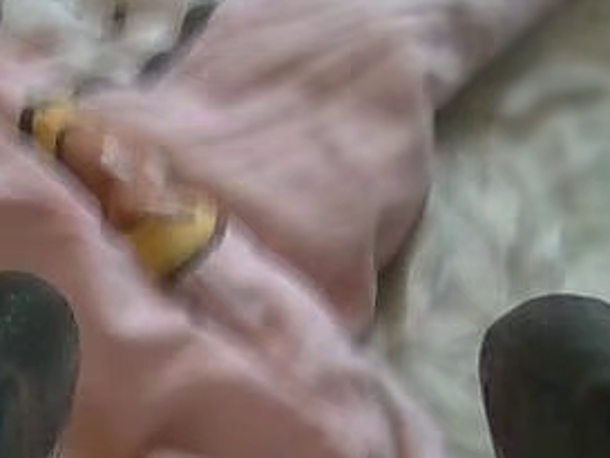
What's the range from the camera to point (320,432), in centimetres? Looks like 24.1 cm.
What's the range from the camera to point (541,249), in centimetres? Looks like 37.6 cm.
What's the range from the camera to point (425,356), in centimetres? Looks like 32.4 cm.
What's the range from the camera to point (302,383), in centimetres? Looks like 25.2 cm.
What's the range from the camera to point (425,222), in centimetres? Looks like 35.6 cm.
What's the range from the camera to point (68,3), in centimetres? Looks like 37.9 cm.
